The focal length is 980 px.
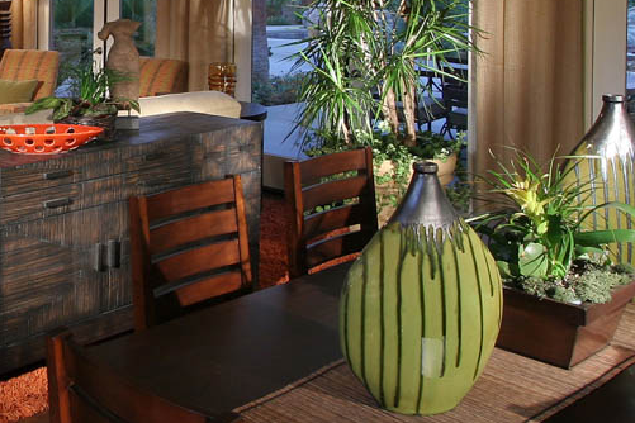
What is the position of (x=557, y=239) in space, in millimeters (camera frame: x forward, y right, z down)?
(1792, 408, 44)

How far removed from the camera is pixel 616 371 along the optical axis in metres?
1.76

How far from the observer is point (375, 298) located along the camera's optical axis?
1.47m

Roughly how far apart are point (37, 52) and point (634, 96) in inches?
163

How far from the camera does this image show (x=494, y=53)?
4681 millimetres

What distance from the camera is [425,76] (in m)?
5.13

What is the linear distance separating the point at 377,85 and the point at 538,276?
298cm

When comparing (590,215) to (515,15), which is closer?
(590,215)

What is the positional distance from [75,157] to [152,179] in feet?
1.20

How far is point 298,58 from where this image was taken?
201 inches

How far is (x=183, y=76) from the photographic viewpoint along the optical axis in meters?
6.00

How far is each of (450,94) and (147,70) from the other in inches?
75.5

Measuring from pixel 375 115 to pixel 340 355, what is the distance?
10.3ft

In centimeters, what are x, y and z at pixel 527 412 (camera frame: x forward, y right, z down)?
(158, 31, 30)

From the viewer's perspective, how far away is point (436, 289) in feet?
4.79

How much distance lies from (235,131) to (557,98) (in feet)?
5.25

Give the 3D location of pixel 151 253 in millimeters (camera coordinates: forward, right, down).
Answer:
(2046, -349, 90)

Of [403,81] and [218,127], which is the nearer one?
[218,127]

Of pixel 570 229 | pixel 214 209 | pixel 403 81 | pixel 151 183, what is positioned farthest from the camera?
pixel 403 81

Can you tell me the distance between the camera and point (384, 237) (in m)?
1.49

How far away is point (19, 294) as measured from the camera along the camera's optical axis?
307 cm

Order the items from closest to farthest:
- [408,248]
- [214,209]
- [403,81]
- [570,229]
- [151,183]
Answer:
1. [408,248]
2. [570,229]
3. [214,209]
4. [151,183]
5. [403,81]

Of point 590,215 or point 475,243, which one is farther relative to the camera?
point 590,215
